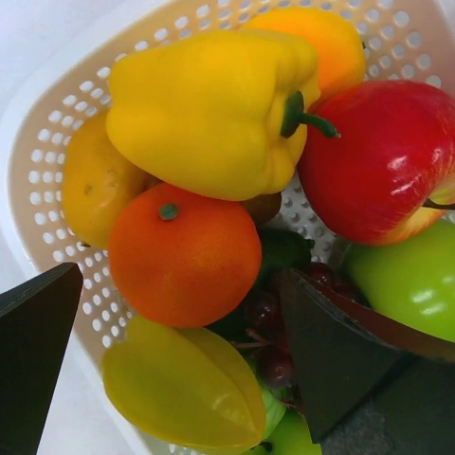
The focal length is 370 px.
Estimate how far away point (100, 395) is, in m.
0.207
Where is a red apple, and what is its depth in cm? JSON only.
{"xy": [388, 157], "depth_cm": 15.4}
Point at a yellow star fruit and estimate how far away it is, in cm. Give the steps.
Pixel: (184, 393)
Edge pixels: (154, 435), (227, 342)
Span in pixels = sqrt((227 - 154)^2 + (435 - 342)^2) = 118 px
Actual span ≈ 5.6 cm
Distance = focal length * actual span / span in pixels = 370 * 5.6 / 118 = 17.6 cm
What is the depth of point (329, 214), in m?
0.182
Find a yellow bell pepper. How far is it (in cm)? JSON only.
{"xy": [204, 104], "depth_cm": 13.6}
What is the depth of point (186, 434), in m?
0.159
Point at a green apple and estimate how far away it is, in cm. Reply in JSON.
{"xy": [430, 280], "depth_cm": 19.1}
